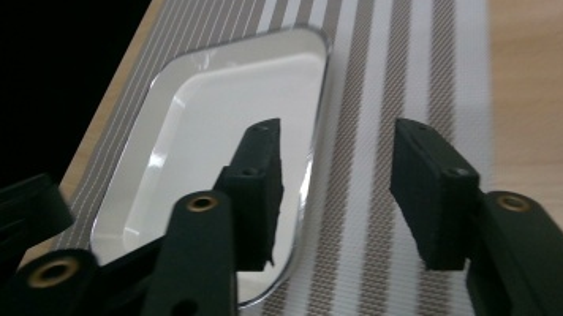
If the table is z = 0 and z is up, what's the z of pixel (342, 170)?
Approximately 0.0 centimeters.
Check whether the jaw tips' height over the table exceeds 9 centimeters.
No.
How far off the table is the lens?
Approximately 14.4 centimeters.
